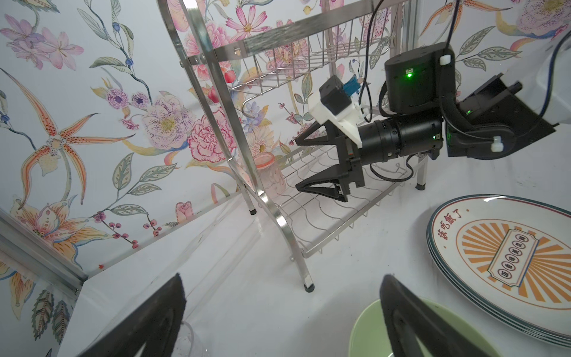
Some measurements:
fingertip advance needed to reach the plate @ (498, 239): 15.6 cm
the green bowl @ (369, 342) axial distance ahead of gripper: 4.3 cm
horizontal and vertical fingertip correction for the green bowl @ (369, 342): 8.6 cm right; 13.8 cm down
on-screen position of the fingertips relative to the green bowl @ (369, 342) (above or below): above
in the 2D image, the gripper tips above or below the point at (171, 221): below
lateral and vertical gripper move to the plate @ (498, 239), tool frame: 31.9 cm right; 12.5 cm down
